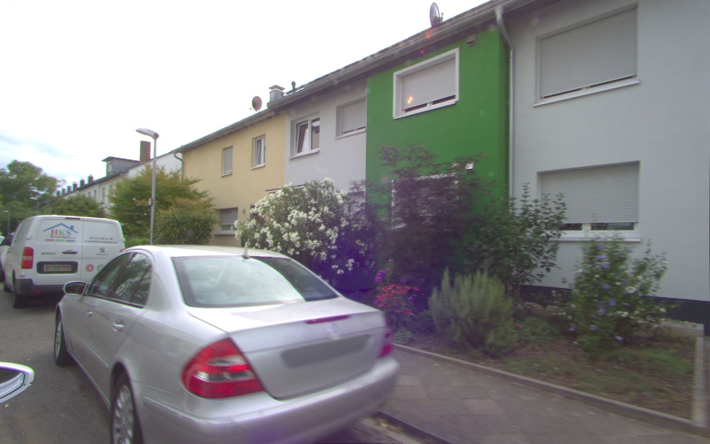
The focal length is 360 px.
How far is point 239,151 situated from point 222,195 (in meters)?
2.23

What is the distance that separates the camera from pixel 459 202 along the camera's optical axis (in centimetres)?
638

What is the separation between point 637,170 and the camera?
251 inches

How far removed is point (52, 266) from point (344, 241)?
5964mm

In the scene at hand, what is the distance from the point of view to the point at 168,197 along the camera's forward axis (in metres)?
13.7

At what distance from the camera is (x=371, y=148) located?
9.69m

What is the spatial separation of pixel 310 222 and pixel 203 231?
573cm

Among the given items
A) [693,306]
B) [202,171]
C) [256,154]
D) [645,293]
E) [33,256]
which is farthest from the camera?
[202,171]

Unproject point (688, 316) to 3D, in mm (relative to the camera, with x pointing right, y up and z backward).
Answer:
(5213, -1322, -5679)

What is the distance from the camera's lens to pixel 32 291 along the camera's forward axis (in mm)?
6912

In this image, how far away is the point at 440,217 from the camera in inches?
261

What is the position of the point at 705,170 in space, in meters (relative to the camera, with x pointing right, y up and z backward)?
(5.44, 0.86, -5.64)

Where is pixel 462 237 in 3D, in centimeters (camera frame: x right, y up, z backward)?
(192, -15, -653)

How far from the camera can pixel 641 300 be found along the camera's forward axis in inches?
194

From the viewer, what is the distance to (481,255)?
596 cm

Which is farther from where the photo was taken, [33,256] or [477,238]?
[33,256]

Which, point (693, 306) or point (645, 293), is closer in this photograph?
point (645, 293)

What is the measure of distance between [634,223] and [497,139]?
2791 millimetres

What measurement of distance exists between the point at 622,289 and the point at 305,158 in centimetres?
972

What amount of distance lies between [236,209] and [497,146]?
11959mm

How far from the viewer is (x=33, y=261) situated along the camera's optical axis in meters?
7.18

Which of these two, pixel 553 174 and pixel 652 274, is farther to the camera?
pixel 553 174

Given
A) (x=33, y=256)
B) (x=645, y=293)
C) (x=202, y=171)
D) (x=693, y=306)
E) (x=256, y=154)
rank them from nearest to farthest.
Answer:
(x=645, y=293) → (x=693, y=306) → (x=33, y=256) → (x=256, y=154) → (x=202, y=171)
